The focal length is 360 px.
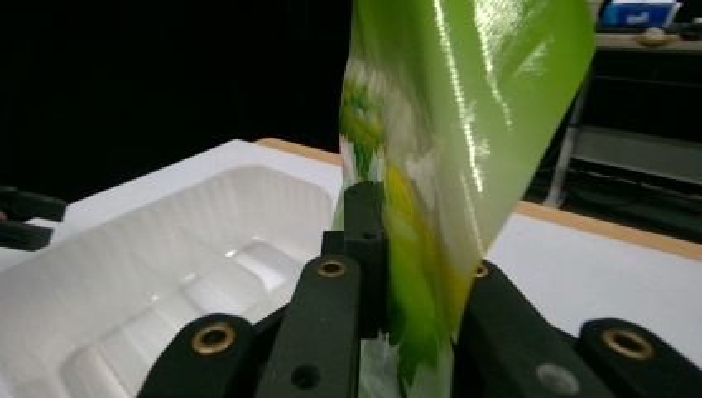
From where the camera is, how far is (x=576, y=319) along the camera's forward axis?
0.297 meters

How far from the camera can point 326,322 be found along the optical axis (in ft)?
0.194

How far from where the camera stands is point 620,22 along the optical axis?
1131 mm

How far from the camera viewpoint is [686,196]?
1588 mm

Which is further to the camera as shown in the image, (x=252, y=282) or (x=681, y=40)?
(x=681, y=40)

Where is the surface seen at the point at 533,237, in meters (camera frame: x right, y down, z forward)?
(0.199, 0.043, 0.389)

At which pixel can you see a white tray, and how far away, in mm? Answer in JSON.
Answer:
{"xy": [166, 274], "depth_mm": 342}

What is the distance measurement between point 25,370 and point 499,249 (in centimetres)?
42.0

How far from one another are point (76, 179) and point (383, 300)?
3.898ft

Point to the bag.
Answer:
[447,150]

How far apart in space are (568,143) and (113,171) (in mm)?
1648

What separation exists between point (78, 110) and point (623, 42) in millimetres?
1572

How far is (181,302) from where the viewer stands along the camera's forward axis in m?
0.337

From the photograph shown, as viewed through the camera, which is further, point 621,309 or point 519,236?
point 519,236

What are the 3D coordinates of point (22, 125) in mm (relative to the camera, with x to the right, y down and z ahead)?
(-802, -179, 875)

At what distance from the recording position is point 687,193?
5.230 ft

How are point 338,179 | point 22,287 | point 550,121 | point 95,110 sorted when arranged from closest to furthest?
1. point 550,121
2. point 22,287
3. point 338,179
4. point 95,110

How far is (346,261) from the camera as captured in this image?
77mm

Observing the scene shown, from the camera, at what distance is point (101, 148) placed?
1.013 m
